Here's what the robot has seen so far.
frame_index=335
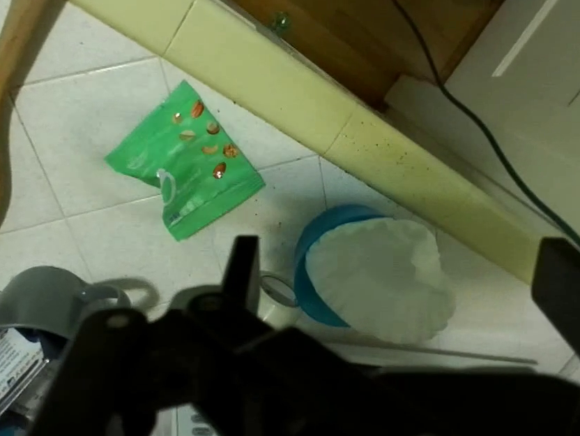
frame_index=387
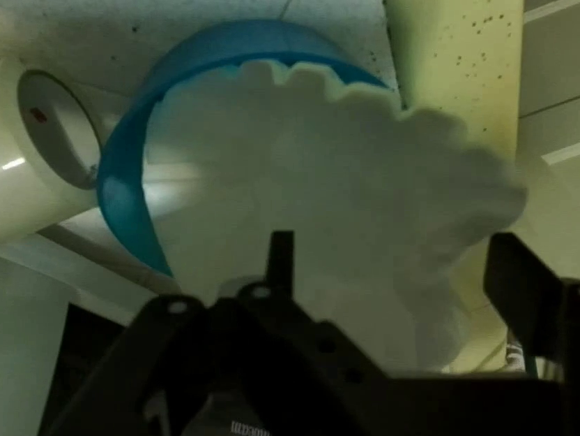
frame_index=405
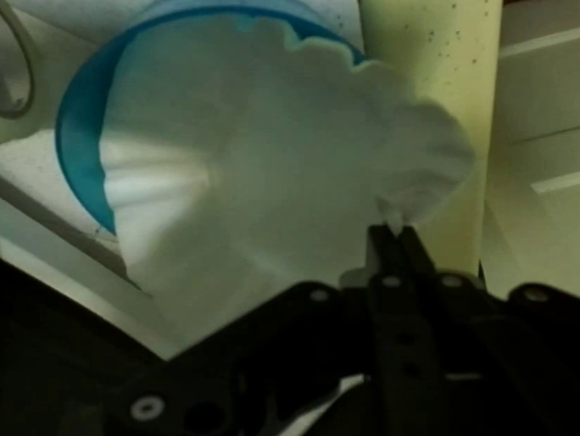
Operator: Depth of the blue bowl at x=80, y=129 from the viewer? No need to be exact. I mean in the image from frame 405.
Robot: The camera is 0.19 meters from the blue bowl at x=80, y=129.
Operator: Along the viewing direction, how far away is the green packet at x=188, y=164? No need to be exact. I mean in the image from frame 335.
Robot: 0.40 meters, roughly.
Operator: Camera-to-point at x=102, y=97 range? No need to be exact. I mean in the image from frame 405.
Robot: Roughly 0.19 meters.
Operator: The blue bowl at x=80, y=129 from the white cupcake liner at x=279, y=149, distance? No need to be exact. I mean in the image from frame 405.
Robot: Approximately 0.08 meters.
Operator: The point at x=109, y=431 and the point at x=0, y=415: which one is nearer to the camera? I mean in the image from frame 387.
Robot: The point at x=109, y=431 is closest.
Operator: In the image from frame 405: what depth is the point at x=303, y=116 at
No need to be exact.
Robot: Close to 0.18 meters.
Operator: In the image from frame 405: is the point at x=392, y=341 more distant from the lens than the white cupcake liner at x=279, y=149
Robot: no
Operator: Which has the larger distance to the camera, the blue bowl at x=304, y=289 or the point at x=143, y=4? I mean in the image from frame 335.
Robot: That would be the blue bowl at x=304, y=289.
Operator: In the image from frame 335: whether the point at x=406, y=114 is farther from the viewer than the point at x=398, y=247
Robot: yes
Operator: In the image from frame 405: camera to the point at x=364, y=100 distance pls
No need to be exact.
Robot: The point at x=364, y=100 sits about 0.17 meters away.
